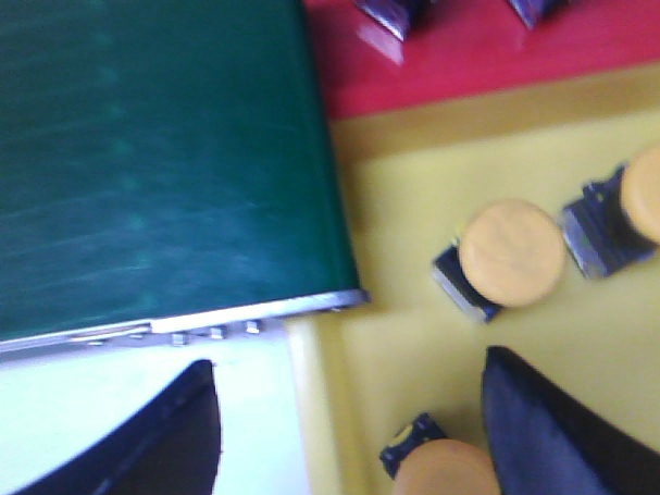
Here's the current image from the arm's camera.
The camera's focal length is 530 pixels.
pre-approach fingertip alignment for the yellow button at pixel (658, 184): 11.4 cm right, then 2.4 cm up.
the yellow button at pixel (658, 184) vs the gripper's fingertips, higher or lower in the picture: Higher.
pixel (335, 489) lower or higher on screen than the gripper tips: Lower.
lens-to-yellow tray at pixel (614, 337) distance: 25.9 cm.
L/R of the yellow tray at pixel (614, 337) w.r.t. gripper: Right.
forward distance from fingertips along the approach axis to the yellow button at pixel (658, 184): 9.4 cm.
